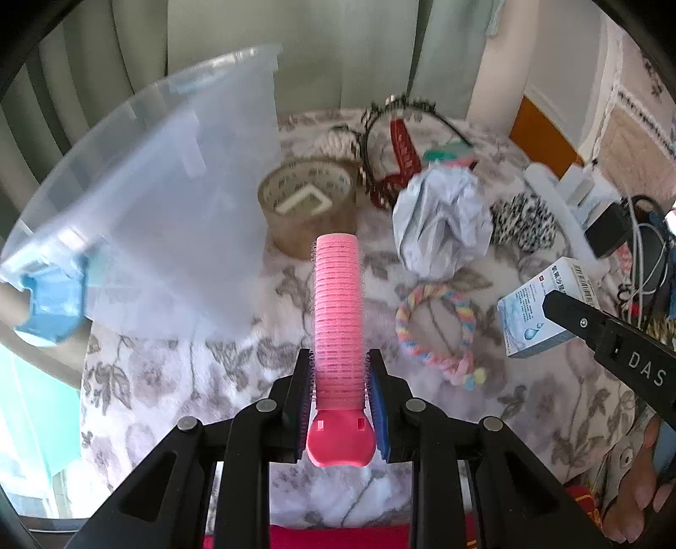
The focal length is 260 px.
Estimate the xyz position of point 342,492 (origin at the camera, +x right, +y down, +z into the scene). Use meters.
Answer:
(0.005, 0.157, 0.157)

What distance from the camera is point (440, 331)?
0.218 metres

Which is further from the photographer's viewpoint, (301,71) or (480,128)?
(480,128)

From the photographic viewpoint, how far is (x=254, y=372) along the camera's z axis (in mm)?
212

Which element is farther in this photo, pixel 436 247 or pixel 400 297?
pixel 400 297

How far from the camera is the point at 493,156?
35.8 centimetres

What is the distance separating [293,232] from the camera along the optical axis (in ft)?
0.759

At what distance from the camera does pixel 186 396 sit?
203 mm

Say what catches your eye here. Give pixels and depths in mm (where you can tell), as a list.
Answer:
- blue latch [50,304]
- dark headband [405,126]
- tape roll [310,202]: 257 mm
- pastel braided ring [439,333]
- pink hair roller [338,304]: 123 mm
- blue-and-white box [537,312]

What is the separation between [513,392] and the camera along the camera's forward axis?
18.2 cm

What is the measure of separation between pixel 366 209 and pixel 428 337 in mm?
159

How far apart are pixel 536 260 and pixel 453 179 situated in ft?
0.606

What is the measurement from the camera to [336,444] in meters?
0.094

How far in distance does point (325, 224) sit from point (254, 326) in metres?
0.115

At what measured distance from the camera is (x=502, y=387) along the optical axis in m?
0.186

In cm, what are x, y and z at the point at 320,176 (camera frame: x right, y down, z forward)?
(-1.7, -11.9, 25.4)

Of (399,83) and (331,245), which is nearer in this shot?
(331,245)

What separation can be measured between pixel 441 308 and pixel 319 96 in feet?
1.220
